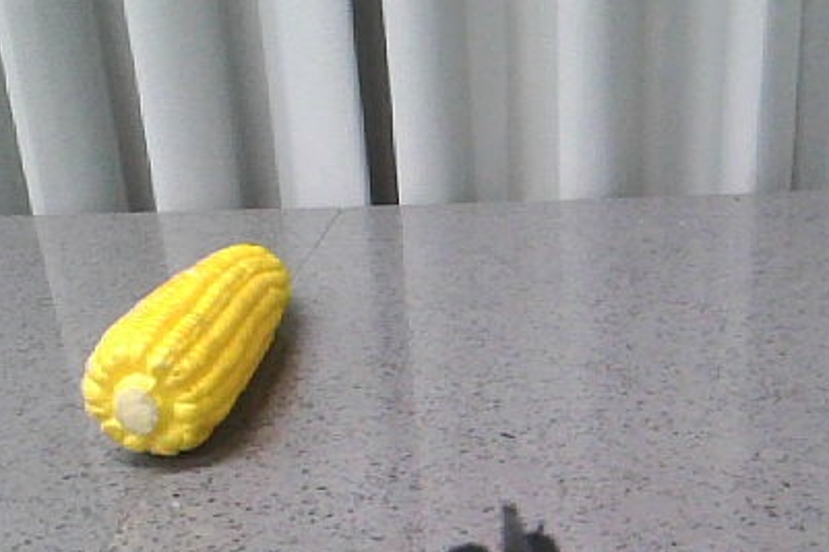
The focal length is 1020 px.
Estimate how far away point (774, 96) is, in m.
0.678
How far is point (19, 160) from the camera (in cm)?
74.5
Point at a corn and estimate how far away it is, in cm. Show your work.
Position in the image: (191, 346)
Edge pixels: (145, 299), (241, 395)
Size in the image = √((241 - 145)² + (395 - 299)²) = 136 px
Actual size ≈ 5.1 cm
Depth = focal length × actual size / size in the image = 1020 × 5.1 / 136 = 38.2 cm
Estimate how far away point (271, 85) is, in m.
0.707
